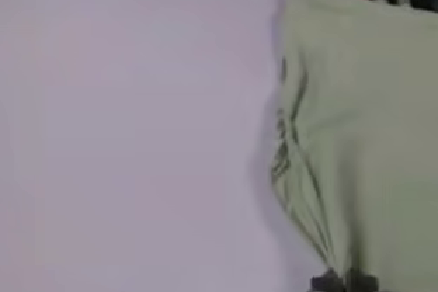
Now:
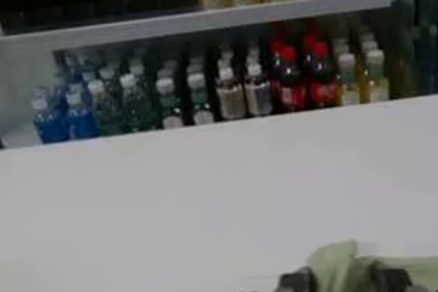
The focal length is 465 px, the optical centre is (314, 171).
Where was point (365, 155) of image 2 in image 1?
[378, 17]
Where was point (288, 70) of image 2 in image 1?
out of view
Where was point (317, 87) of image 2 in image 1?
hidden
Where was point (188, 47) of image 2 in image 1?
out of view
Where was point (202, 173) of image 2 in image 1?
out of view
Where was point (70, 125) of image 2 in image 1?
out of view
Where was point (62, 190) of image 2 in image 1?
out of view
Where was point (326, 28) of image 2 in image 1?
out of view
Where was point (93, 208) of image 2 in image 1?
out of view
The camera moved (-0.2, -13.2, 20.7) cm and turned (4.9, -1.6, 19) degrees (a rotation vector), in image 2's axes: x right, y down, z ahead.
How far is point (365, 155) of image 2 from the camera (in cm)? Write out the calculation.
In image 1: (378, 17)
Lens distortion: small
With the camera's turn undone = (378, 17) rotated by (-4.9, 1.6, -19) degrees = (343, 45)
Shift in y = 45 − 155 = -110 px
Pixels from centre = 45 − 171 = -126 px
Depth = (focal length × move down − pixels from centre × move ahead) / shift = (465 × (-13.2) − (-126) × 20.7) / (-110) = (-6138 − (-2608.2)) / (-110) = -3529.8 / (-110) = 32.1 cm
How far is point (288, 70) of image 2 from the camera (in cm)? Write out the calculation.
In image 1: out of view, so can't triangulate
Estimated depth ≈ 111.1 cm
